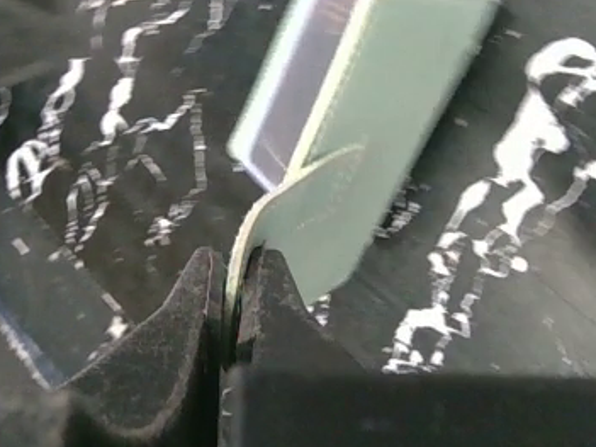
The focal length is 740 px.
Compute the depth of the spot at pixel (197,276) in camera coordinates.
12.4 cm.
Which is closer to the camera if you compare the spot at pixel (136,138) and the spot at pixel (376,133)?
The spot at pixel (376,133).
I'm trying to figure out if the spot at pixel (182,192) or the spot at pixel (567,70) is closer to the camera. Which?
The spot at pixel (567,70).
